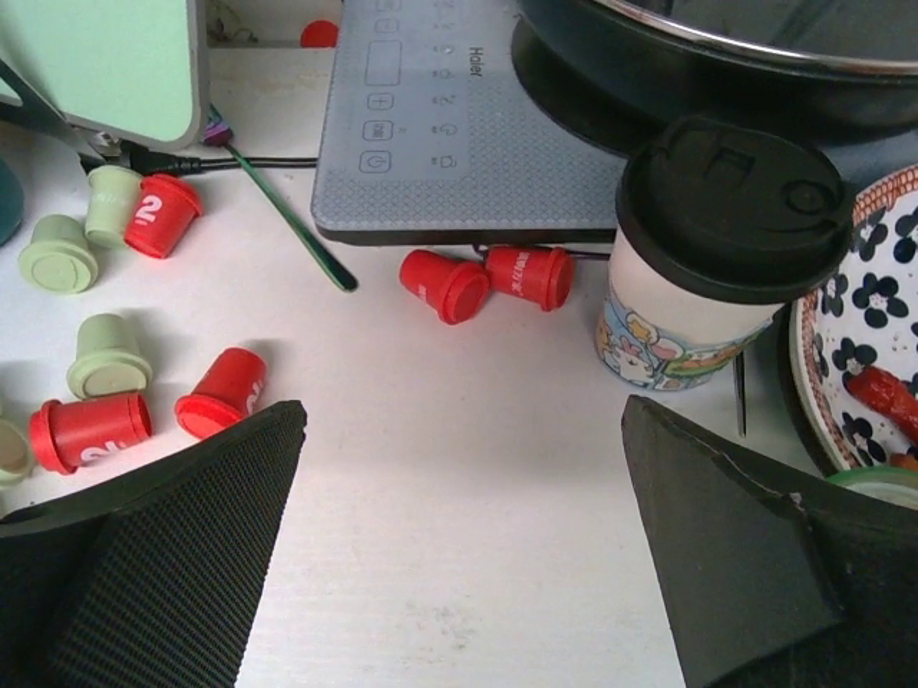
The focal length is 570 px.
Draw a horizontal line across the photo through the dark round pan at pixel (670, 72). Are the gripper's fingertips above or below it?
below
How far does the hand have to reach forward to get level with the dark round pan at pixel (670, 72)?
roughly 15.8 centimetres
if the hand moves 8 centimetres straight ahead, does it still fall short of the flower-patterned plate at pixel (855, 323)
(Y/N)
Y
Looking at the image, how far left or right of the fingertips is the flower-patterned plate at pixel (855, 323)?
right by 19.4 centimetres
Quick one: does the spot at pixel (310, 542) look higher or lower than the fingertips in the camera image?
lower
